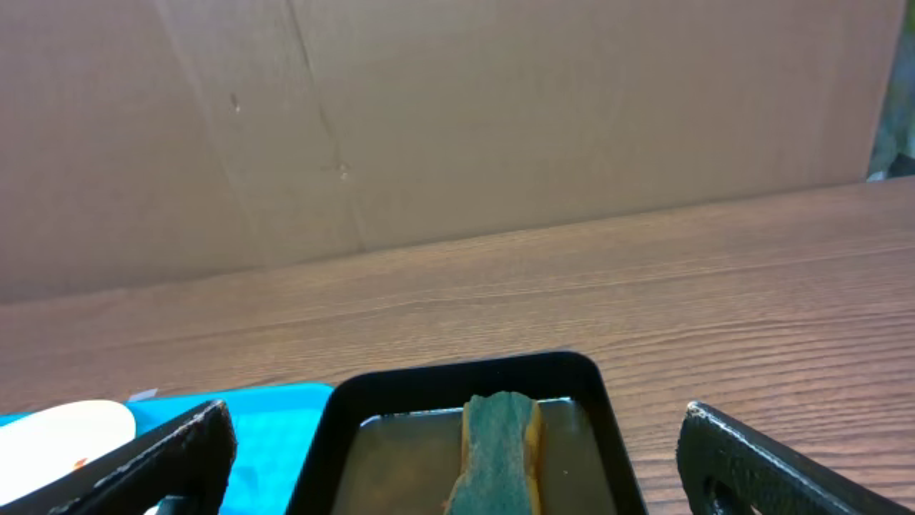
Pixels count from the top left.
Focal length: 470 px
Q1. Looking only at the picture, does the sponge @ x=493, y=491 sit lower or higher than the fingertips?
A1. Lower.

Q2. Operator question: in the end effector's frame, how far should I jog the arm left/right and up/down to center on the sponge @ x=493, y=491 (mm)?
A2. Right by 21 millimetres and down by 150 millimetres.

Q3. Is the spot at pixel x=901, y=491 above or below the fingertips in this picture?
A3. Below.

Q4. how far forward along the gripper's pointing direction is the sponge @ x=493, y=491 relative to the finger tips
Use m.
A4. About 0.104 metres.

